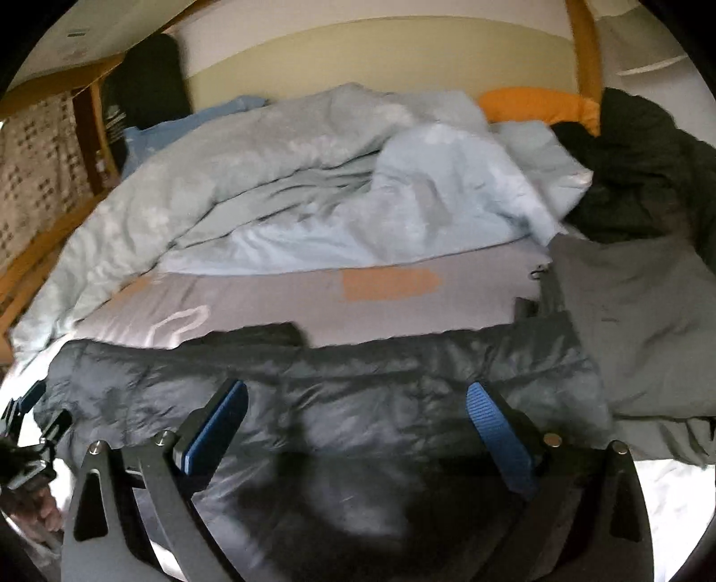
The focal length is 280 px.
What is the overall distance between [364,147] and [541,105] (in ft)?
1.75

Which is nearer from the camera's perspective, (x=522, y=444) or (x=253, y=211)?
(x=522, y=444)

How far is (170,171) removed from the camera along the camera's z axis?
496mm

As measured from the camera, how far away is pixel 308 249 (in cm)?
39.7

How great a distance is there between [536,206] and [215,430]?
442 millimetres

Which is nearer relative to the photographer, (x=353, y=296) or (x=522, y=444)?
(x=522, y=444)

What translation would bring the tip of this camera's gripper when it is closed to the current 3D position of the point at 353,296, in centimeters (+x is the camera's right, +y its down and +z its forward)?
(-0.5, -4.5, 21.4)

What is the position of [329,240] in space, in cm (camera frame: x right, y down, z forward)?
(-4.0, -9.0, 38.7)

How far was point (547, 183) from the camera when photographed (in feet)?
1.21

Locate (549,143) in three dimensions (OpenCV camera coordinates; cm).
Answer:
(43.7, -36.3, 43.4)

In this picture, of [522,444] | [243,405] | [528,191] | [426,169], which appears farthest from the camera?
[426,169]

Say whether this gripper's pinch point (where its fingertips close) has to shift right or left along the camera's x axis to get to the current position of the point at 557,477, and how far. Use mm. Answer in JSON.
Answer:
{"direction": "right", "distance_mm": 53}

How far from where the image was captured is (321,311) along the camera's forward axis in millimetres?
334

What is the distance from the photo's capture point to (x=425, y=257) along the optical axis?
14.93 inches

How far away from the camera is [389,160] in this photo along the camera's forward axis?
452mm

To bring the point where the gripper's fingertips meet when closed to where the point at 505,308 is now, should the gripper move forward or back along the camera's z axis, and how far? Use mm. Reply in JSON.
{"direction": "forward", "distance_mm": 153}

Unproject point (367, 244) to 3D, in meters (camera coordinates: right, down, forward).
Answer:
(0.014, -0.082, 0.382)

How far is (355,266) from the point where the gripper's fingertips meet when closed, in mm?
270

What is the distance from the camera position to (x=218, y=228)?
50.4 centimetres

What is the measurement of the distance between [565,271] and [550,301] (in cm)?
3.0

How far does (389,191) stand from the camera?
1.302 ft

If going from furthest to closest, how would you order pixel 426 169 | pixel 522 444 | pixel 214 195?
pixel 214 195, pixel 426 169, pixel 522 444

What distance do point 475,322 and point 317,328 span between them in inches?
6.93

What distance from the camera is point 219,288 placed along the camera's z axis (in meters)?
0.42

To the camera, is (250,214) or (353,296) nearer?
(353,296)

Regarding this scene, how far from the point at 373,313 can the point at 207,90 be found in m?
1.01
